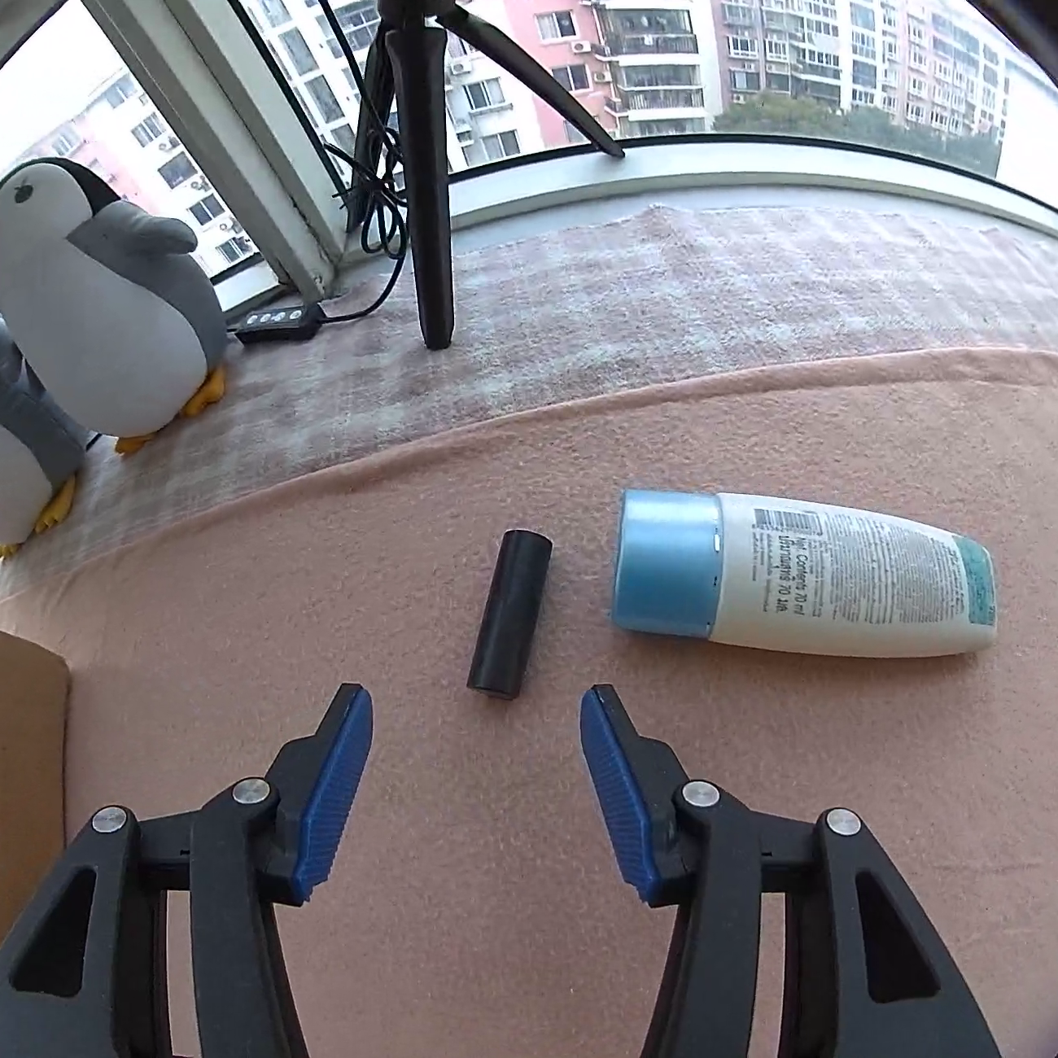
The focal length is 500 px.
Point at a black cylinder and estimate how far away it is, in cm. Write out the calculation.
Pixel: (511, 610)
Opposite edges: (491, 697), (531, 532)
Apparent span = √((531 - 491)² + (697 - 532)²) = 170 px
True span ≈ 5.3 cm
Depth = focal length × true span / apparent span = 500 × 5.3 / 170 = 15.6 cm
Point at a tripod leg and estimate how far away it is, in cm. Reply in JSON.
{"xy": [428, 212], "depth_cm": 18.0}
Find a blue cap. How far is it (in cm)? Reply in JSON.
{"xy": [667, 565], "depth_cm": 12.9}
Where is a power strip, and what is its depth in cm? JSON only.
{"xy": [277, 322], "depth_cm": 27.3}
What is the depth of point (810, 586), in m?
0.115
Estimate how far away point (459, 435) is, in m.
0.199
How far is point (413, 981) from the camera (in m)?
0.124
